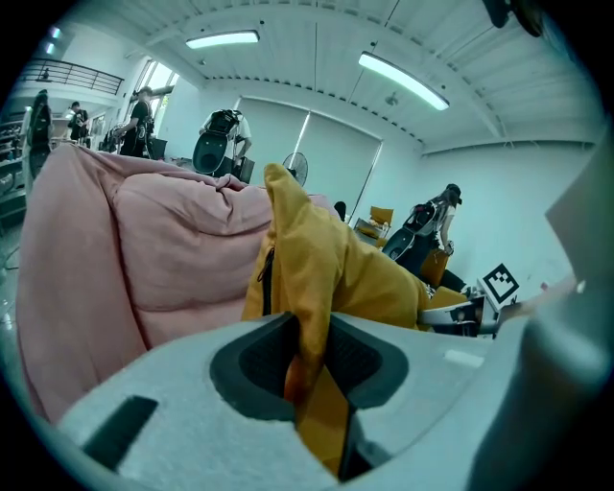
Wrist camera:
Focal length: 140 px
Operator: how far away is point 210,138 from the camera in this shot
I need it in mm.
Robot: 1193
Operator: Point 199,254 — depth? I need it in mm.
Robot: 202
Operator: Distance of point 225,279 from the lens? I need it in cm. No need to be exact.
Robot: 24
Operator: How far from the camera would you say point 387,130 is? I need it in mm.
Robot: 2492
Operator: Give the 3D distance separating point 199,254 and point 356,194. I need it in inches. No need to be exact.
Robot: 137
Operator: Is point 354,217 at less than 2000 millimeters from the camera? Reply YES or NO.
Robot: NO
